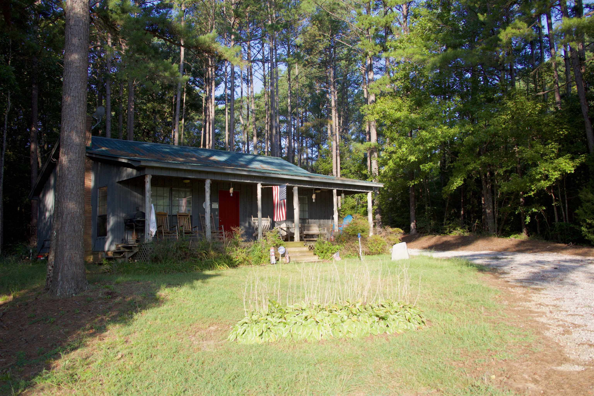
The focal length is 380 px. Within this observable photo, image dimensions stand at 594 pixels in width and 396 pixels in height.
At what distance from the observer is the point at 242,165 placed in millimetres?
15406

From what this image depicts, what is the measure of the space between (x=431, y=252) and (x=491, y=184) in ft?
22.3

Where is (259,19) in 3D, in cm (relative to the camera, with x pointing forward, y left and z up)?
(2686, 269, 1265)

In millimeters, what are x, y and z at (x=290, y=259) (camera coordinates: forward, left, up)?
(12180, 202, -1960)

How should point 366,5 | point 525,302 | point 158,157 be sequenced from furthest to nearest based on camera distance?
point 366,5 > point 158,157 > point 525,302

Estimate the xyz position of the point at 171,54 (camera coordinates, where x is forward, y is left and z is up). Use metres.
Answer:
(27.36, 9.09, 10.33)

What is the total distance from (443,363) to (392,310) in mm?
1241

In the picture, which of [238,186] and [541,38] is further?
[541,38]

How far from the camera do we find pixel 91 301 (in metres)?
5.97

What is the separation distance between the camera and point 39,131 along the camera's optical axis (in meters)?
22.2

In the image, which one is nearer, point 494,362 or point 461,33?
point 494,362

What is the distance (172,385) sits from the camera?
3.53 meters

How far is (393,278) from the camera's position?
8.08m

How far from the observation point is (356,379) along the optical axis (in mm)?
3592

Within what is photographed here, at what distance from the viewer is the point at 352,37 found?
75.9 feet

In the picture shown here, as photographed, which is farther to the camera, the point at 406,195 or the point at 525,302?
the point at 406,195

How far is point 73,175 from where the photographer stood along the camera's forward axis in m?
6.52

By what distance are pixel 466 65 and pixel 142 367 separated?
18747 mm

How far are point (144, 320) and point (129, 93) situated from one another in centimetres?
1933

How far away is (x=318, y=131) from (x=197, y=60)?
14.5 metres

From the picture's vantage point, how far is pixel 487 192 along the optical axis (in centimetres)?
1892

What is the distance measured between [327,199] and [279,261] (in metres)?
7.03

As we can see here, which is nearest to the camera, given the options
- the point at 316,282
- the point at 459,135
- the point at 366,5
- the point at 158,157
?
the point at 316,282
